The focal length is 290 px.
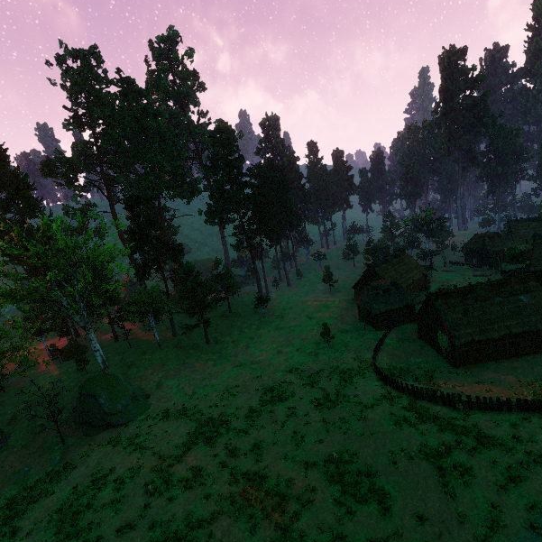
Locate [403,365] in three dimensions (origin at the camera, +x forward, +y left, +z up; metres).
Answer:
(34.87, -16.26, -11.66)

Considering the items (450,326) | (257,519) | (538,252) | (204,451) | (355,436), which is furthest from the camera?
(538,252)

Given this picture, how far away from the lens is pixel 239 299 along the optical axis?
211 ft

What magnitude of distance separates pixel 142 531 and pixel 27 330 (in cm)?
4283

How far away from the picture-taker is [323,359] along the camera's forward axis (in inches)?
1496

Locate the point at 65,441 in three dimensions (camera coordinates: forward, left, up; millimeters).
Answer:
(31328, 22389, -18654)

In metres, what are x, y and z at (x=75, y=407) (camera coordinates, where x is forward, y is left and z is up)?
(33.86, 22.98, -16.09)

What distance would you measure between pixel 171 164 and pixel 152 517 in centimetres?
5758

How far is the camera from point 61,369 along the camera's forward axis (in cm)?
4565

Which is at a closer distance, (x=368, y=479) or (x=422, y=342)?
(x=368, y=479)

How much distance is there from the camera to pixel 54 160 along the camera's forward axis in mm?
50641

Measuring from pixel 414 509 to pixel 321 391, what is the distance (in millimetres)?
14579

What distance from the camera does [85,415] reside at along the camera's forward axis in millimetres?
32550

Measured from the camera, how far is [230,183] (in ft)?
189

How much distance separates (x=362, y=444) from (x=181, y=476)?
15.0 metres

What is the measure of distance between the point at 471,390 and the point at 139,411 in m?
36.4

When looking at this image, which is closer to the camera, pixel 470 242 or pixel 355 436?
pixel 355 436

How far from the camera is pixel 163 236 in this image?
6548cm

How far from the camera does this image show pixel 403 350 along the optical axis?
3772cm

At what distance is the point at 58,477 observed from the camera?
26.0m

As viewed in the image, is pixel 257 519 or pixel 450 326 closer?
pixel 257 519

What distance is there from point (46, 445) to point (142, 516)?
18.4 meters

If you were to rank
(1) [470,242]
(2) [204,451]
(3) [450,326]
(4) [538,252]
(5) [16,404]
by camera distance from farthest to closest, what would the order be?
(1) [470,242], (4) [538,252], (5) [16,404], (3) [450,326], (2) [204,451]
